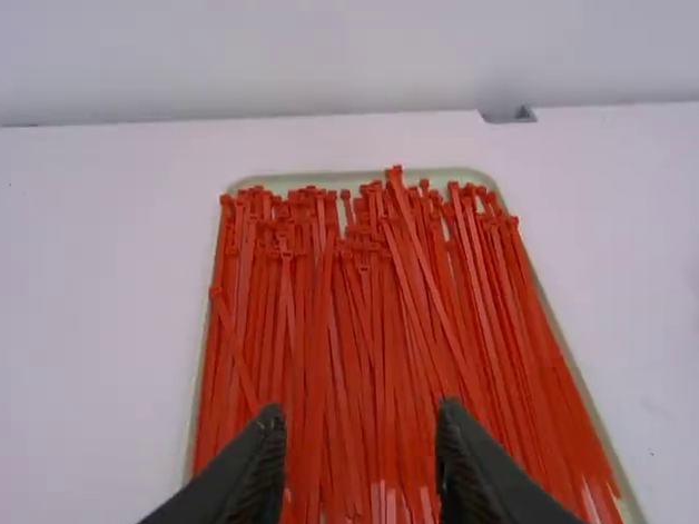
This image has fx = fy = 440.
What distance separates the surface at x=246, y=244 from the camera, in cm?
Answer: About 36.9 centimetres.
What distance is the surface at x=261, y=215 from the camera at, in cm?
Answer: About 39.5 centimetres.
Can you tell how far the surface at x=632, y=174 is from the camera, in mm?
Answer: About 455 millimetres.
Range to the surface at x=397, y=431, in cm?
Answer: About 27.6 centimetres.
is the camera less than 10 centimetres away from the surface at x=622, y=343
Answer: No.
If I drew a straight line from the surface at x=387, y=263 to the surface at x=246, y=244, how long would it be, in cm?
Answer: About 12.0 centimetres.
